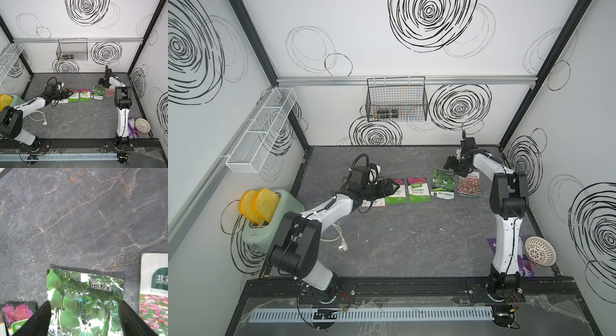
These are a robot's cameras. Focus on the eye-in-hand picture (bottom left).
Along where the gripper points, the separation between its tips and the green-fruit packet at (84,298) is 3.1 centimeters.
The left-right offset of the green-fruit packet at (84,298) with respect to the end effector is 0.2 centimeters left.
